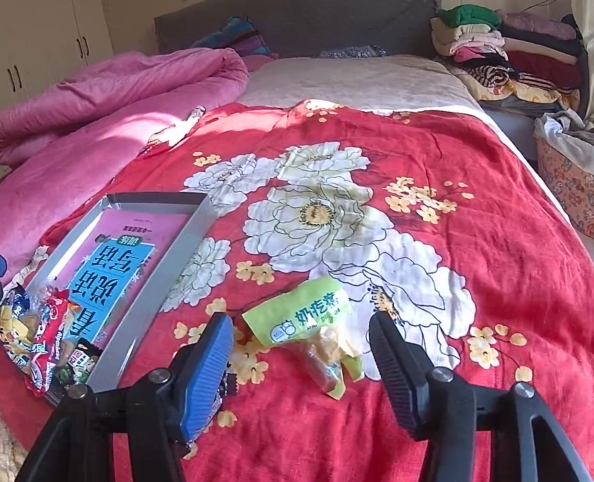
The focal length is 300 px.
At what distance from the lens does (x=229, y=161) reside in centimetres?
48.4

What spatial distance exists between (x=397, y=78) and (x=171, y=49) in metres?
1.905

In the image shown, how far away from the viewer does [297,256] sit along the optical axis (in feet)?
0.935

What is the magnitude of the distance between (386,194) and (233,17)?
6.718 ft

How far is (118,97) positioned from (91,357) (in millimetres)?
782

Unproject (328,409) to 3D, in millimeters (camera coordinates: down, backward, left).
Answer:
(118, -180, -22)

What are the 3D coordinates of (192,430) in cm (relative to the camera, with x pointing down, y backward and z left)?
(5.0, -6.3, 2.8)

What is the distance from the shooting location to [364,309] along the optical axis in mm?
227

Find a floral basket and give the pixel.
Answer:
(580, 189)

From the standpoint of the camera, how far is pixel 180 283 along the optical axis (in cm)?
29.5

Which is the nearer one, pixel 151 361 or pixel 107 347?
pixel 107 347

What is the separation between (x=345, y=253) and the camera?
0.876 feet

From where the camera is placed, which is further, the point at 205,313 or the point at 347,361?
the point at 205,313

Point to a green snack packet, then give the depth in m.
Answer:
(307, 323), 0.205 m

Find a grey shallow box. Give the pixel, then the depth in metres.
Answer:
[192,237], 0.325 metres

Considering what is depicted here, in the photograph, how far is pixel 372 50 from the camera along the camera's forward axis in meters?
1.448

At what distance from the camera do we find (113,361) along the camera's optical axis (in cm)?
20.9

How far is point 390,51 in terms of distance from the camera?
153.6 centimetres

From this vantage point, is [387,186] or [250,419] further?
[387,186]

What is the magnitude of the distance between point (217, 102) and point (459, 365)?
869mm
